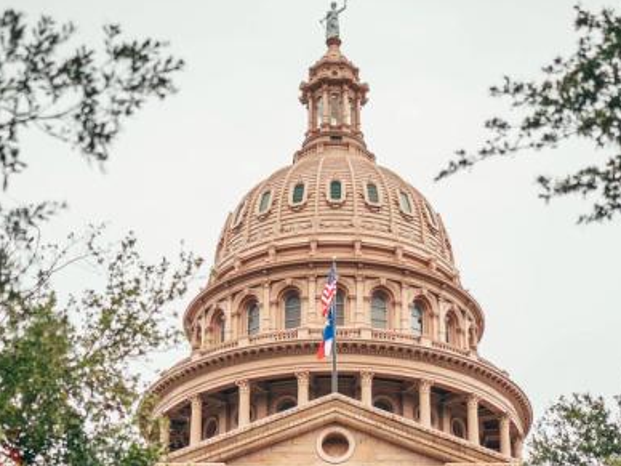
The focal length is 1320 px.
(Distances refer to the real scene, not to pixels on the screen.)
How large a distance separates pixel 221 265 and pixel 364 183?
8.83 metres

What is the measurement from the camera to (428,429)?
44.5 meters

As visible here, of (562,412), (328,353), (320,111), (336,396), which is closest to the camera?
(562,412)

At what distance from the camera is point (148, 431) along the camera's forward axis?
2114 cm

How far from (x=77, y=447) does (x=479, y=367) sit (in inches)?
1742

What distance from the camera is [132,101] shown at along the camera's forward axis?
1073 cm

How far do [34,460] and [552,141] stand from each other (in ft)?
33.7

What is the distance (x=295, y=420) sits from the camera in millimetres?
45283

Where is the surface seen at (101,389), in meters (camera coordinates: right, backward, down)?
(-3.13, -19.78, 2.35)

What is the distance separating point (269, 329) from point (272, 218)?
7812 millimetres

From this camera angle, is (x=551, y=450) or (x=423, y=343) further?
(x=423, y=343)

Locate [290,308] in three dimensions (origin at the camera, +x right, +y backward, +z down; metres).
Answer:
(-0.99, -65.24, 3.72)

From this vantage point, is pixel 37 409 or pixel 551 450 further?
pixel 551 450

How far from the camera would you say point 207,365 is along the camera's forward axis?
61271 mm

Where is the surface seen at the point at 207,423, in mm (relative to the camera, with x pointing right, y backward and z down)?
(-4944, -63024, 9118)

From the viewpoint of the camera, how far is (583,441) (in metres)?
36.2

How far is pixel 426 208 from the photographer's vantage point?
72076 millimetres

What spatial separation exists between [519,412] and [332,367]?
11.9 meters

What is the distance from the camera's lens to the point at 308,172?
71.5 m

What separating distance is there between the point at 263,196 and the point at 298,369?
48.5ft

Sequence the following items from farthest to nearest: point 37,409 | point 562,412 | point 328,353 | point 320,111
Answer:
point 320,111 > point 328,353 > point 562,412 > point 37,409

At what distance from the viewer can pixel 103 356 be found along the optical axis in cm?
2014

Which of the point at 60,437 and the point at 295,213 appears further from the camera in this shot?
the point at 295,213
